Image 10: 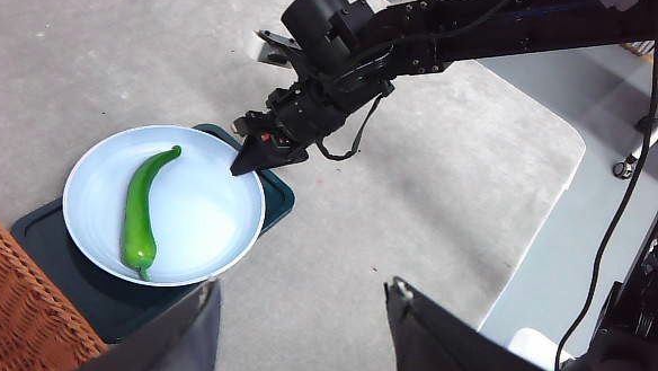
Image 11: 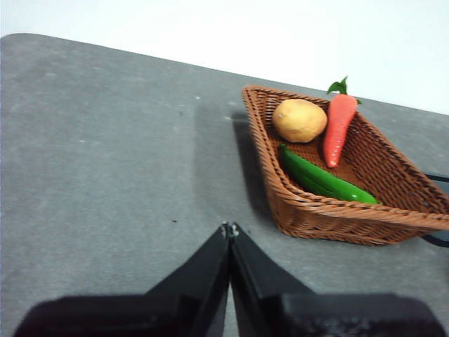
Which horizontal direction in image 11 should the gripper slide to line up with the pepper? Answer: right
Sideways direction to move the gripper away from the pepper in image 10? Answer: right
